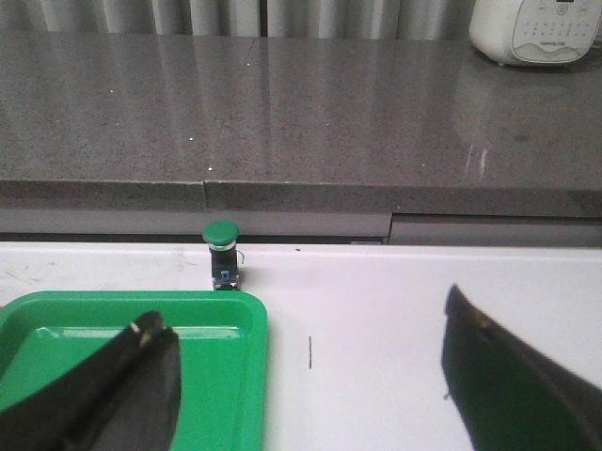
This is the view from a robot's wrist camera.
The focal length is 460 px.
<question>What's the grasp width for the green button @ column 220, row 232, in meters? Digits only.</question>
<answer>0.036</answer>
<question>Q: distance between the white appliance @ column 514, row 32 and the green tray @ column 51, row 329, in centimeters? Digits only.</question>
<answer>85.1</answer>
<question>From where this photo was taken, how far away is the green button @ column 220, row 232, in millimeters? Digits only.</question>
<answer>491</answer>
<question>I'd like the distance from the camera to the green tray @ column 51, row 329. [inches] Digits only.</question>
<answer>18.5</answer>
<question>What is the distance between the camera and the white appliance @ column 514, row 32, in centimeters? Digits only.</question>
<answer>83.0</answer>
